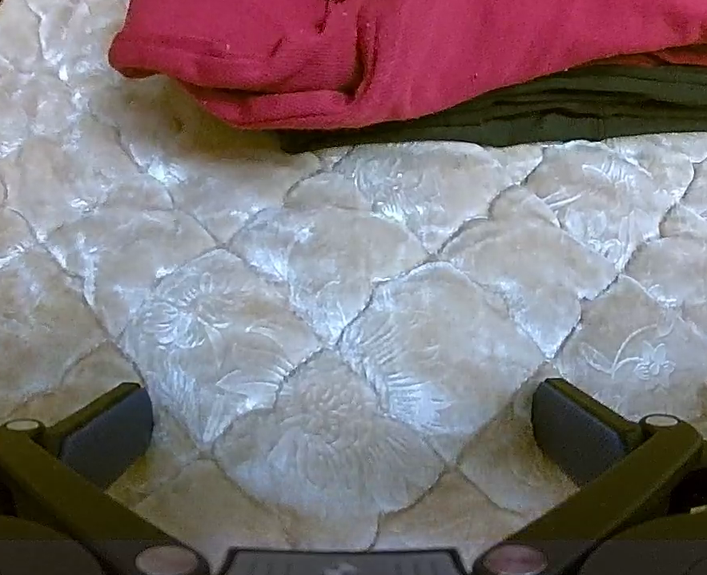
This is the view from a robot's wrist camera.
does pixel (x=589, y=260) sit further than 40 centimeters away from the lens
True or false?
False
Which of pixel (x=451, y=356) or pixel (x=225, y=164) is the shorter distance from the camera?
Pixel (x=451, y=356)
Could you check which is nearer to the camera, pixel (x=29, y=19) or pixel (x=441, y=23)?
Pixel (x=441, y=23)
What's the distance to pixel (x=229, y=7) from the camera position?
15.6 centimeters
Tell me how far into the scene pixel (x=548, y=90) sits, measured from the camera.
19.2 centimeters
